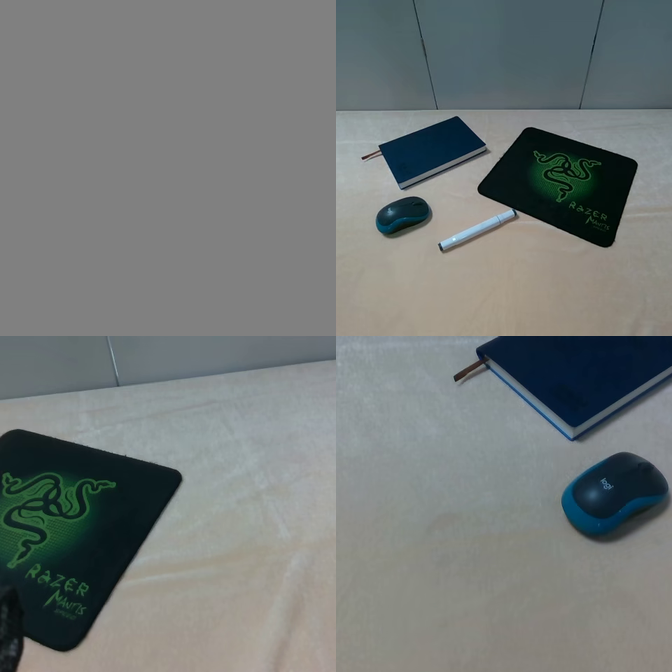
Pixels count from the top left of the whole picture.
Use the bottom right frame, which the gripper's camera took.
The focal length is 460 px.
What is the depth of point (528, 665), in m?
0.340
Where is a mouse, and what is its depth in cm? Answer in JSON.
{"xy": [614, 493], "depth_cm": 37.9}
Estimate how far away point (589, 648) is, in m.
0.346
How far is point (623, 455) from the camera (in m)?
0.405
